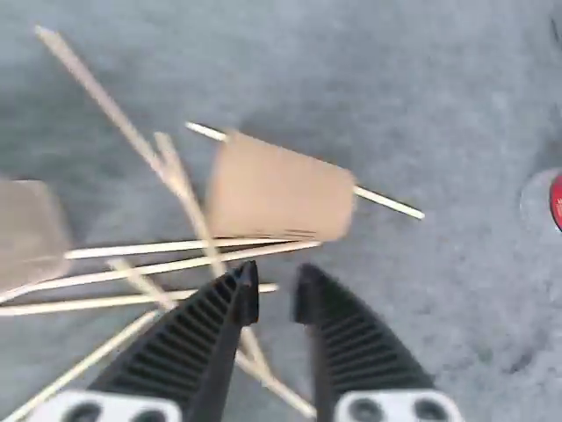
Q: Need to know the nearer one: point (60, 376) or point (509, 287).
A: point (60, 376)
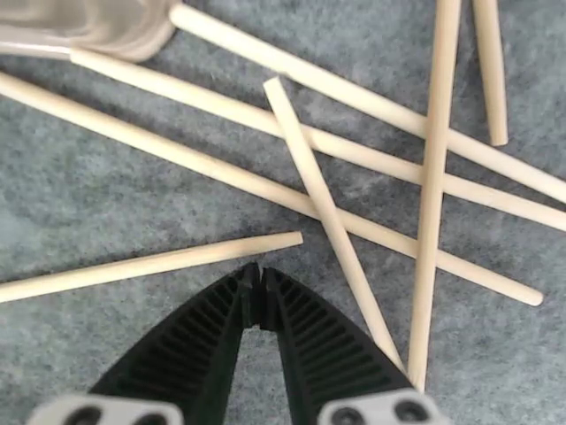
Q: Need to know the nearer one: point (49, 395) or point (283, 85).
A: point (283, 85)
